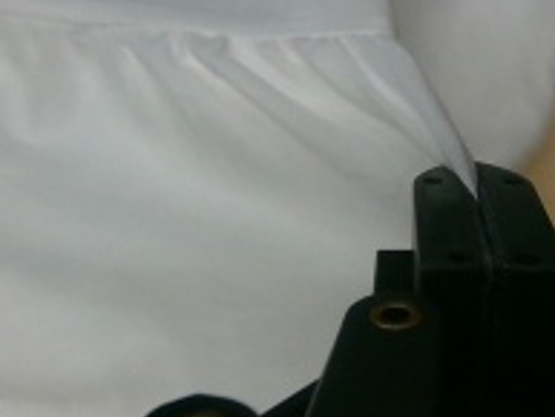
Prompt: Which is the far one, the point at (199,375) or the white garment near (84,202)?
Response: white garment near (84,202)

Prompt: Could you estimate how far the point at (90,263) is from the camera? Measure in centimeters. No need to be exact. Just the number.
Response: 22

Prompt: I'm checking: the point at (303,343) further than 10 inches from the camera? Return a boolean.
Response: false

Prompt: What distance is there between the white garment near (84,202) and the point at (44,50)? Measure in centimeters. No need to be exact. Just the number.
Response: 9

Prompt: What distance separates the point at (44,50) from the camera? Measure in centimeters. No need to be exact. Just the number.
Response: 29

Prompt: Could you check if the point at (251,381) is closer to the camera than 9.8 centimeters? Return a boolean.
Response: false

